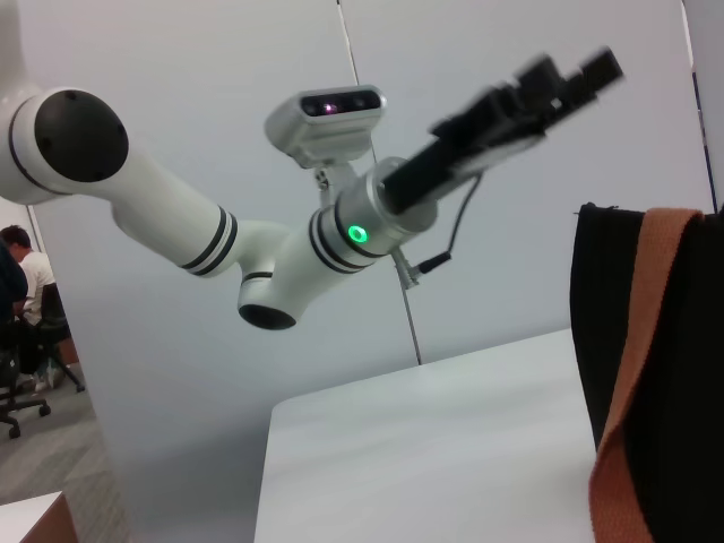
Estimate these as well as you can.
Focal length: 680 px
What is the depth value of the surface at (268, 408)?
It's about 0.844 metres away.
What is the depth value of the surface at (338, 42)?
It's about 0.796 metres away.
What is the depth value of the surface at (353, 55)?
It's about 0.800 metres away.
